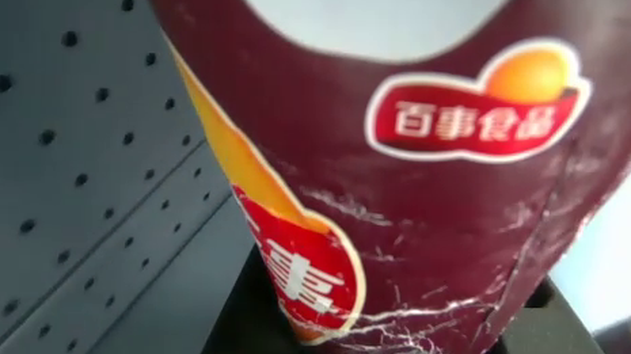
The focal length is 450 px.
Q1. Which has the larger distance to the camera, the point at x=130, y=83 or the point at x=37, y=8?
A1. the point at x=130, y=83

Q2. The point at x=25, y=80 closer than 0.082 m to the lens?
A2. no

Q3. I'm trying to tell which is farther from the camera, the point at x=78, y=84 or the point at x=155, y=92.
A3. the point at x=155, y=92

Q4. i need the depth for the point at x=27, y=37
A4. roughly 0.140 m

